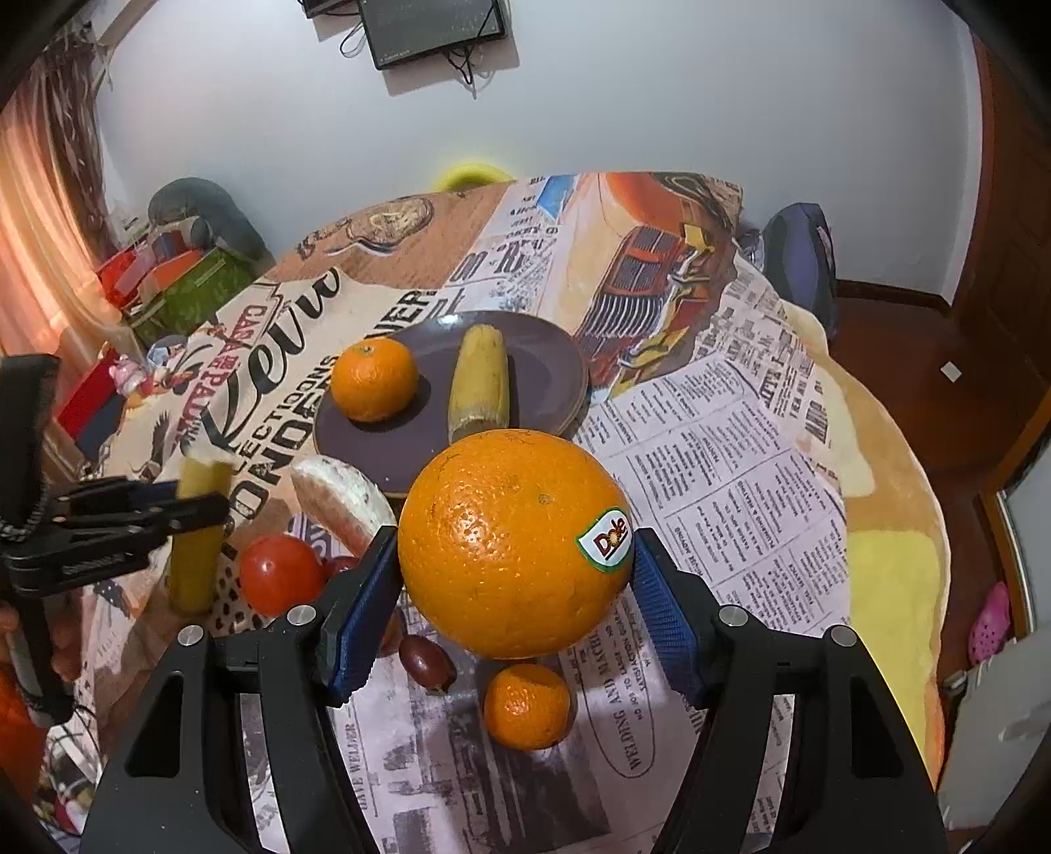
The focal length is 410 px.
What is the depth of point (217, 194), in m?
1.017
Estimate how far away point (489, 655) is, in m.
0.096
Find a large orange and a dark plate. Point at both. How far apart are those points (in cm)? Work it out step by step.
Large orange: at (512, 529), depth ≈ 9.1 cm
Dark plate: at (392, 452), depth ≈ 25.4 cm
Gap across the image ≈ 7.9 cm
Depth gap = 25.4 − 9.1 = 16.3 cm
Total distance = √(gap across the image² + depth gap²) = √(7.9² + 16.3²) = 18.1 cm
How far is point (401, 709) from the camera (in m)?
0.152
